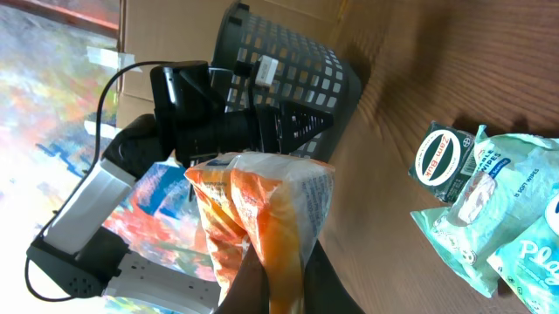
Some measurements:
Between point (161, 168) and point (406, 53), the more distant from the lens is point (161, 168).
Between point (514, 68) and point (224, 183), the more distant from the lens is point (514, 68).
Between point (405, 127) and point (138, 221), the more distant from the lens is point (138, 221).
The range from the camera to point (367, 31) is 59.5cm.
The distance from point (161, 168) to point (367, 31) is 84.0cm.
